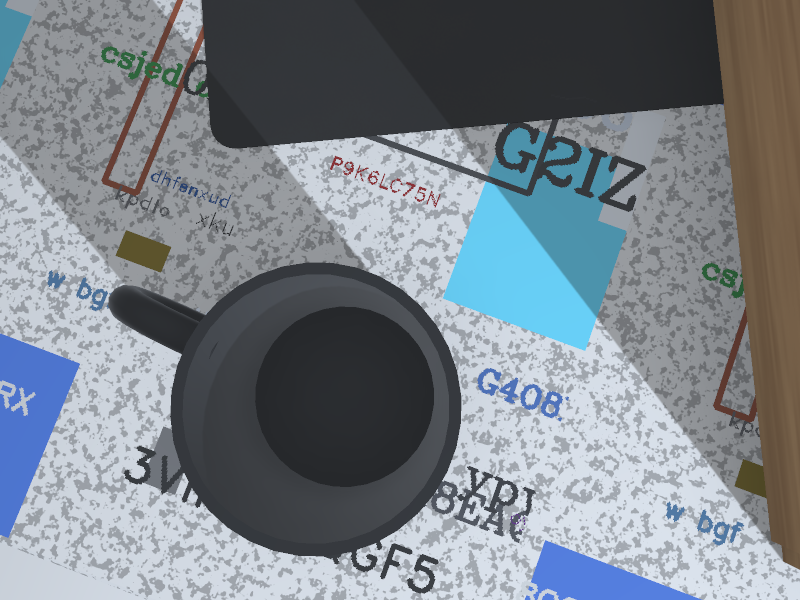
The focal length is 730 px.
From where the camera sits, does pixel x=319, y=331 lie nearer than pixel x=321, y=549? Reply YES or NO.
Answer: NO
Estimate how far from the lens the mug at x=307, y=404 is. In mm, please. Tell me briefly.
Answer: The mug at x=307, y=404 sits about 267 mm away.
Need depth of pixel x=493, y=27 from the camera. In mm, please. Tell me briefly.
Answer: The depth is 285 mm.
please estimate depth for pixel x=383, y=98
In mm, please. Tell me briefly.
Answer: The camera is 282 mm from pixel x=383, y=98.
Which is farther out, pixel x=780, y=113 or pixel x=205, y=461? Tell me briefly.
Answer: I think pixel x=780, y=113.
